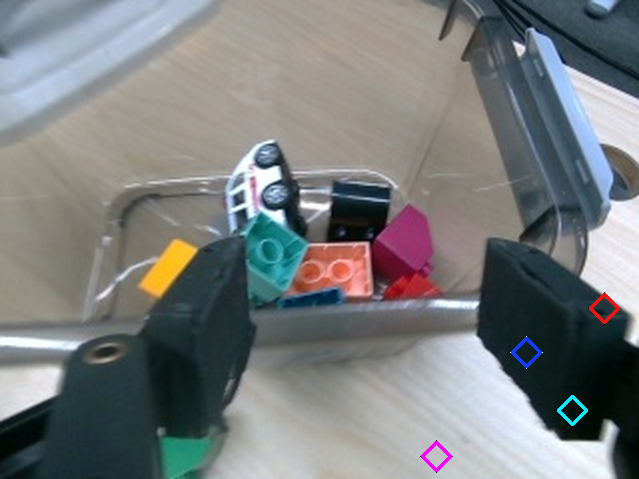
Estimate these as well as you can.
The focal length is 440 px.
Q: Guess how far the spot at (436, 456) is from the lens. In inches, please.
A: 8.7 in
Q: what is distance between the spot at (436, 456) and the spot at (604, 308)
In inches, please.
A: 7.2 in
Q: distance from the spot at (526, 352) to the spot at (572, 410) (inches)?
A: 0.5 in
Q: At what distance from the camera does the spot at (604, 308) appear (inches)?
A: 2.7 in
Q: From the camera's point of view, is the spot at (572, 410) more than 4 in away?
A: nope
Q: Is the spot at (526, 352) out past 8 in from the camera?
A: nope
